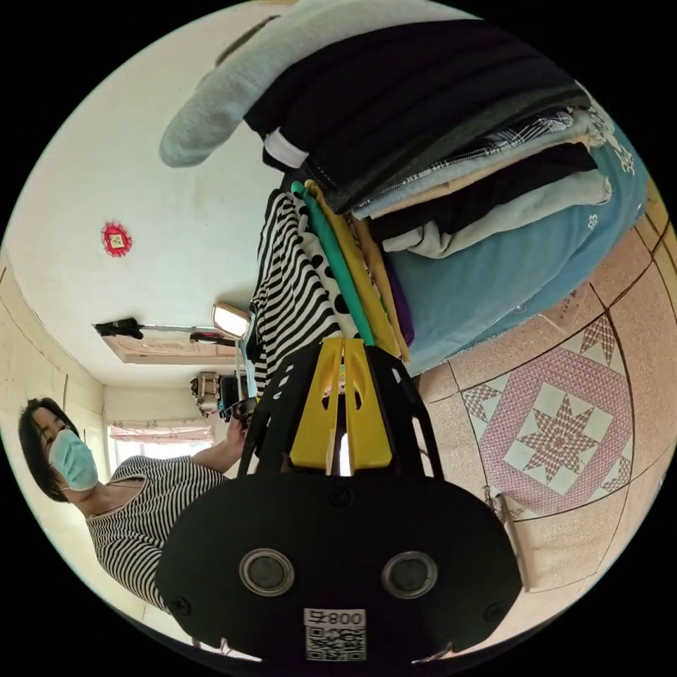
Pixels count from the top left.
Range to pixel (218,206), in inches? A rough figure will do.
About 37 in.

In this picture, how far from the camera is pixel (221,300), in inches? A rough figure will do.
About 71 in.

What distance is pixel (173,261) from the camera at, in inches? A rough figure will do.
About 46 in.

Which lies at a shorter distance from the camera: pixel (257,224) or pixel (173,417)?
Pixel (257,224).

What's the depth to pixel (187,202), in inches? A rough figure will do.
About 32 in.

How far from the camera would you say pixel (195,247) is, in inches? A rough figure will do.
About 45 in.

